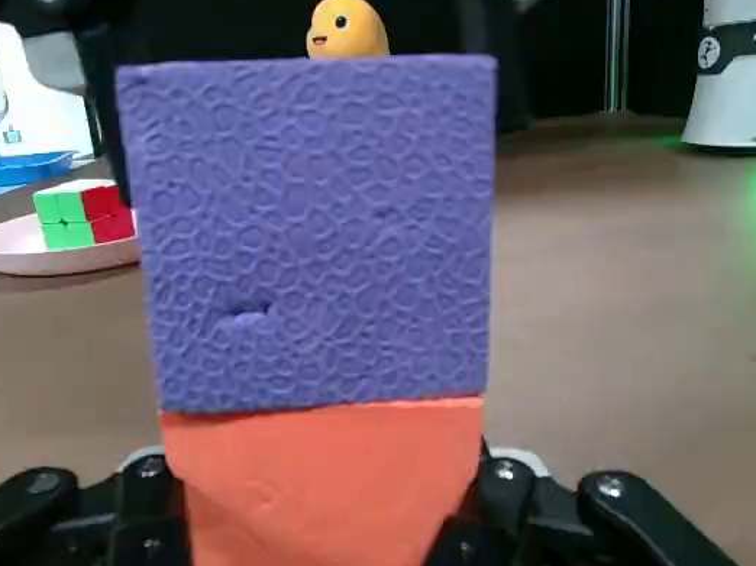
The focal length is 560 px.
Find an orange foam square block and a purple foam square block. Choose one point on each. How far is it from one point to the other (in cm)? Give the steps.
Orange foam square block: pixel (330, 482), depth: about 9.9 cm
Purple foam square block: pixel (309, 230), depth: about 8.7 cm
Offset across the image: about 4.5 cm
Depth offset = 9.9 - 8.7 = 1.2 cm
Distance = sqrt(offset across the image^2 + depth offset^2) = sqrt(4.5^2 + 1.2^2) = 4.7 cm
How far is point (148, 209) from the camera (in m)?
0.09
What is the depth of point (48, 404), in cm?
23.1
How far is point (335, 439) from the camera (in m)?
0.10
